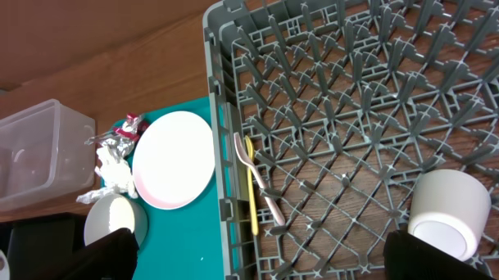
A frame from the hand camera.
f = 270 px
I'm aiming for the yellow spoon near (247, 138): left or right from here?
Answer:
Left, judging by the image.
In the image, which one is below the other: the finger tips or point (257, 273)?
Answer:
In the image, point (257, 273) is below the finger tips.
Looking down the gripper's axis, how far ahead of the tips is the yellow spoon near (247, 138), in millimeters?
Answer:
Around 338 millimeters to go.
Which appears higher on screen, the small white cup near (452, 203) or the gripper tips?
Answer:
The small white cup near (452, 203) is higher in the picture.
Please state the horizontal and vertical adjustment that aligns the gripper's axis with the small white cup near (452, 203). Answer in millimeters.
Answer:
You'd move 190 millimeters right and 89 millimeters down.
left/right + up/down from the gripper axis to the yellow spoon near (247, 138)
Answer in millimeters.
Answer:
Shift 24 millimeters left and 103 millimeters down.
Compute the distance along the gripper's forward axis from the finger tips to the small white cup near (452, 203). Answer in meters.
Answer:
0.14 meters more.
